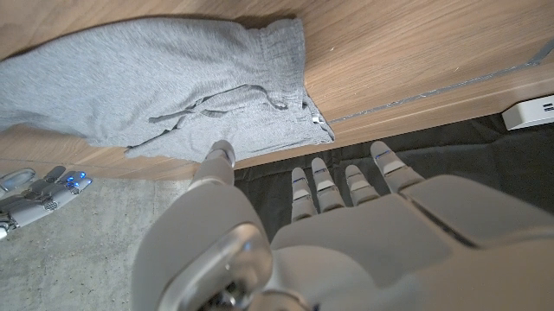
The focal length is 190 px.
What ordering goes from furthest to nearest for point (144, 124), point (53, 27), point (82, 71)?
point (144, 124) > point (82, 71) > point (53, 27)

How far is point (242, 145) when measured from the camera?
0.51 meters

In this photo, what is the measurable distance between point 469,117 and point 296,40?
0.58 meters

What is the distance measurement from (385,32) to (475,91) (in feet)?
0.98

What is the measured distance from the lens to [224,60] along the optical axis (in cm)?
20.3

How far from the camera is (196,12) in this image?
0.549ft

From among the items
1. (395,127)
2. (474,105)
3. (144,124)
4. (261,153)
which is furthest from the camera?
(261,153)

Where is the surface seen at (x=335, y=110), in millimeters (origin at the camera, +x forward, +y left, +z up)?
(385, -116, 101)

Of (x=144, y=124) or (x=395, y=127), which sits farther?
(x=395, y=127)

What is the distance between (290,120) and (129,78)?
256mm

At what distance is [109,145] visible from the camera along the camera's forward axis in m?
0.41

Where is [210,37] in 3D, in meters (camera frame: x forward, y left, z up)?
(0.173, 0.060, 0.106)

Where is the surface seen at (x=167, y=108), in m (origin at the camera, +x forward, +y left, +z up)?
(0.299, 0.171, 0.081)

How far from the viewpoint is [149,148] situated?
1.446 ft

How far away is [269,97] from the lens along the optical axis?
0.927ft

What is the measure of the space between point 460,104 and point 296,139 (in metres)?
0.36

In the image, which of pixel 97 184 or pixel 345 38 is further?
pixel 97 184

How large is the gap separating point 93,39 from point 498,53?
0.47m

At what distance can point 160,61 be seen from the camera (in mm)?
200

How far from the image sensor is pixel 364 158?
638 millimetres

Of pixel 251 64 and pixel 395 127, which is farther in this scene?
pixel 395 127

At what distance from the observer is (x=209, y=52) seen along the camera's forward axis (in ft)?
0.63

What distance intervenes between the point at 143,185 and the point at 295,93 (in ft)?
3.23
